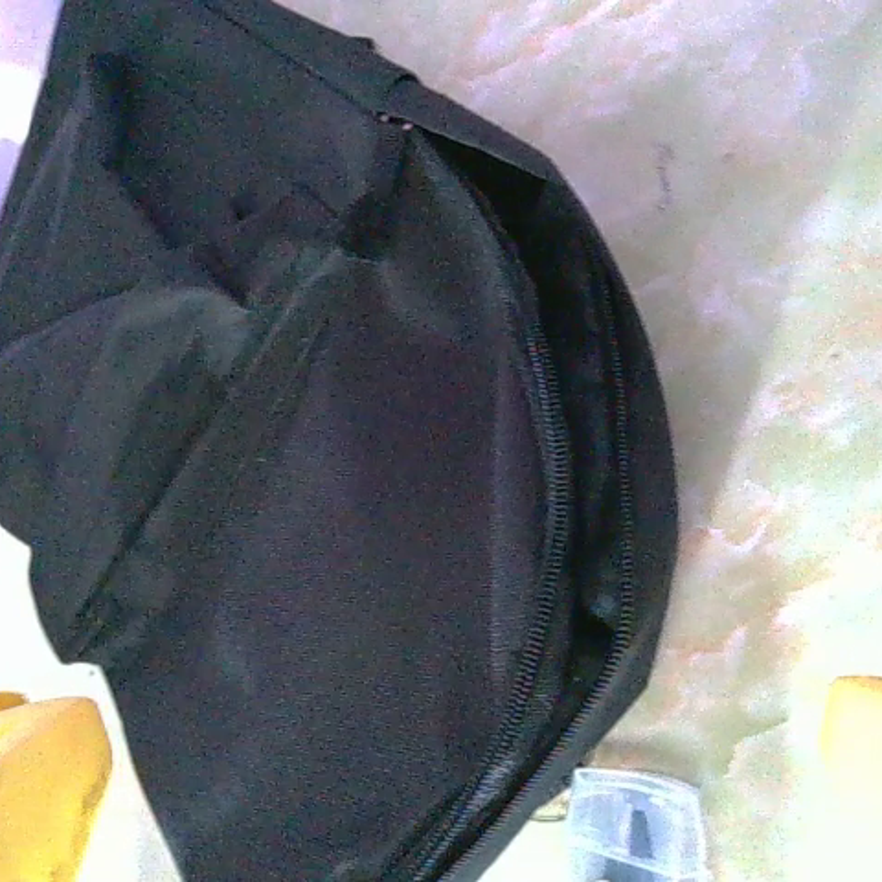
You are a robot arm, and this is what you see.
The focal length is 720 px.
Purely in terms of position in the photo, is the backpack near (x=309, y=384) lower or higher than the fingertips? The backpack near (x=309, y=384) is higher in the photo.
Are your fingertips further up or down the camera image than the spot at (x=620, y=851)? The fingertips are further up in the camera image.
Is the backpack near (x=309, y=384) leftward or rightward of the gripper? Aligning the TCP with the backpack requires a shift to the left.
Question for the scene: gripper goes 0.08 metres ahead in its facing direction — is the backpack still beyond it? yes
